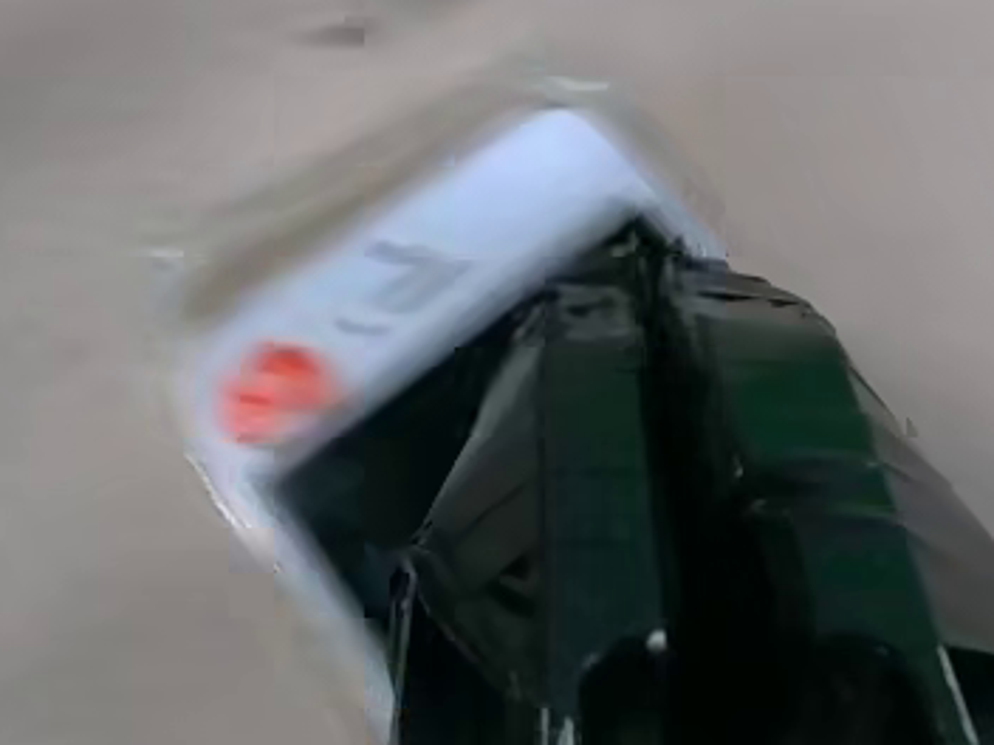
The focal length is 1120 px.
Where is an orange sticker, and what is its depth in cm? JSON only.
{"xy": [283, 382], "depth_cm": 12.1}
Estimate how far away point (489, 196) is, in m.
0.13
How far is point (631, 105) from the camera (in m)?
0.14
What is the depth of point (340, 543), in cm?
11.5
